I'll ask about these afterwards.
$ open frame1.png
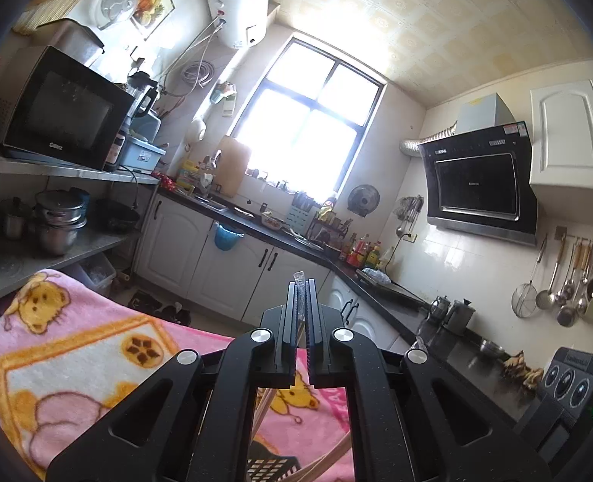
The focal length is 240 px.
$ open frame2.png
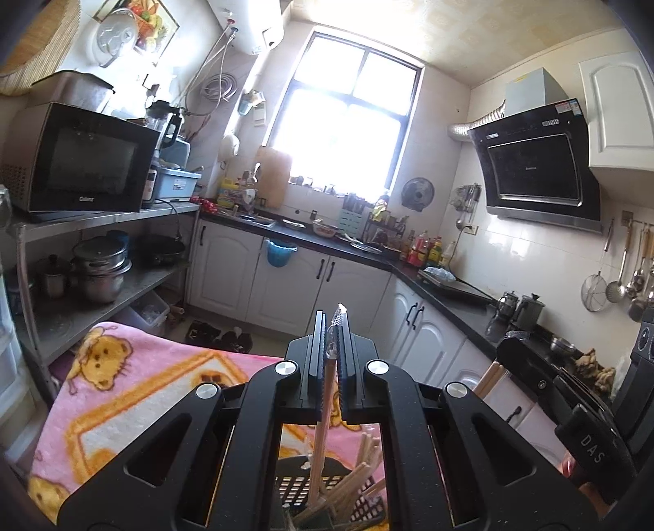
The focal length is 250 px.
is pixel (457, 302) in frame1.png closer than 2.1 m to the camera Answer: Yes.
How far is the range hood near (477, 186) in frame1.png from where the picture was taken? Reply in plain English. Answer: The camera is 1.01 m from the range hood near (477, 186) in frame1.png.
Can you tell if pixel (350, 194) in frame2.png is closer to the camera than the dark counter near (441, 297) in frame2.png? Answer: No.
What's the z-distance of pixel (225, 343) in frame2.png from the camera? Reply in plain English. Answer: Pixel (225, 343) in frame2.png sits about 1.39 m away.
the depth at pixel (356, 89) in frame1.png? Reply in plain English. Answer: Pixel (356, 89) in frame1.png sits about 2.05 m away.
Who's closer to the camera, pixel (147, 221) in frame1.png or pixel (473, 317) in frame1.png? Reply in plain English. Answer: Pixel (473, 317) in frame1.png.
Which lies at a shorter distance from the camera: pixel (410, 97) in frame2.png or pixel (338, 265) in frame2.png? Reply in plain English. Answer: Closer: pixel (338, 265) in frame2.png
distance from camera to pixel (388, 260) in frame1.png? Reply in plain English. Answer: It's roughly 1.73 m from the lens.
